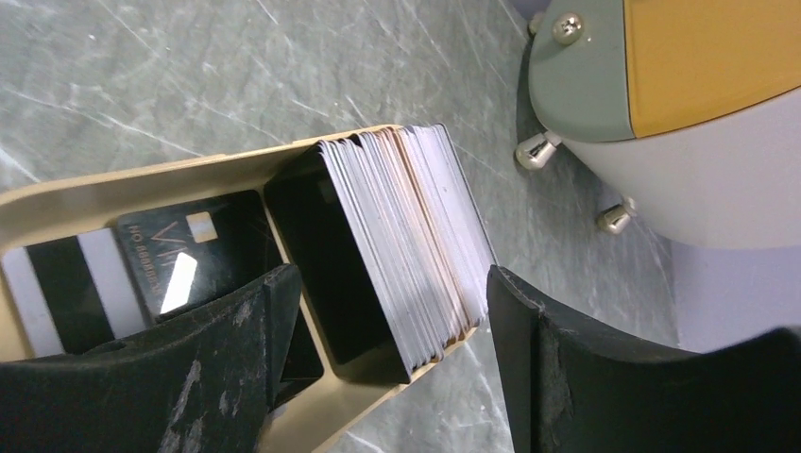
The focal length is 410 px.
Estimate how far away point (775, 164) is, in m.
0.223
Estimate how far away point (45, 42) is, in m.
0.144
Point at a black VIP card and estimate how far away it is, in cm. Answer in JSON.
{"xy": [198, 244], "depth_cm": 15.3}
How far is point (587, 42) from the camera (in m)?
0.289
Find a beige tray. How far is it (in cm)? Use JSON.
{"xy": [62, 208], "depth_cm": 11.5}
